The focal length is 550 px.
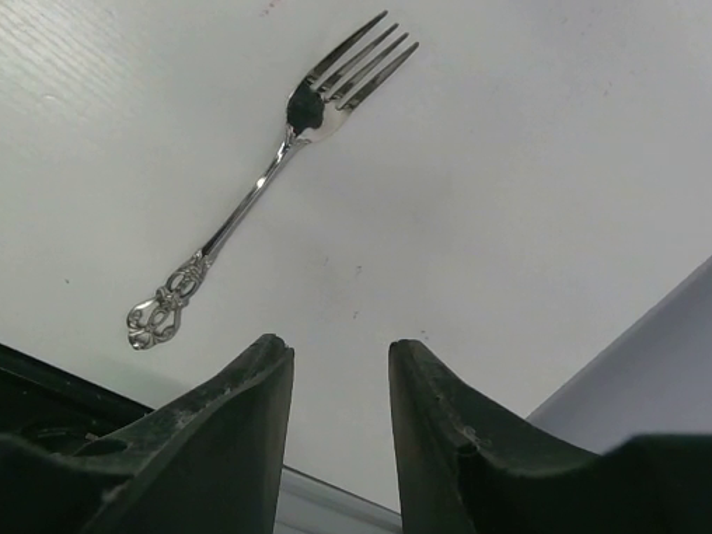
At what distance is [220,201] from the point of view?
260 millimetres

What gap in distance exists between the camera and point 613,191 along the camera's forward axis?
31.0 centimetres

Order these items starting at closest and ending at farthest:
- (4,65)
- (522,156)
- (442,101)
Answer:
(4,65) → (442,101) → (522,156)

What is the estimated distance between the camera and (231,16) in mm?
222

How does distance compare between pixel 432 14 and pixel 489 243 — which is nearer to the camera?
pixel 432 14

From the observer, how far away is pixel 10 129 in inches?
8.79

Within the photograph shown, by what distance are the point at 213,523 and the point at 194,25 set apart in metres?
0.206

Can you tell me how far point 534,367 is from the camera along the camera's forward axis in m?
0.370

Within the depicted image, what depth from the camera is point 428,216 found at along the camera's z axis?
0.291 metres

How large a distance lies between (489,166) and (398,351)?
17.9 cm

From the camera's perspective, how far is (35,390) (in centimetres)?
29.0

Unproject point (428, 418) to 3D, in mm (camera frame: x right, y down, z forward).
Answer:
(11, 24, 86)

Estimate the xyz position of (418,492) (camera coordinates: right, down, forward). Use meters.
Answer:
(0.011, 0.039, 0.094)

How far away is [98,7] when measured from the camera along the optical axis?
0.210 meters

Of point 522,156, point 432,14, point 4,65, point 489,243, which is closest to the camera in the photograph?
point 4,65

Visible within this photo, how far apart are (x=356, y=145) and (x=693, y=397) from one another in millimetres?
284

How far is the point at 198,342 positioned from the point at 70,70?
0.480 feet

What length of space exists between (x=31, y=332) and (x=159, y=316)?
0.062 metres

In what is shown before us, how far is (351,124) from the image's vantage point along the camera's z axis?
256 mm

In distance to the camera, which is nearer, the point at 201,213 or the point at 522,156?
the point at 201,213

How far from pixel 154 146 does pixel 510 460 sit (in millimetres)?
220

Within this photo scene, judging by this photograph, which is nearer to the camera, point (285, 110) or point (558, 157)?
point (285, 110)

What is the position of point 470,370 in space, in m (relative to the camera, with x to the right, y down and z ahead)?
(0.074, 0.067, 0.356)
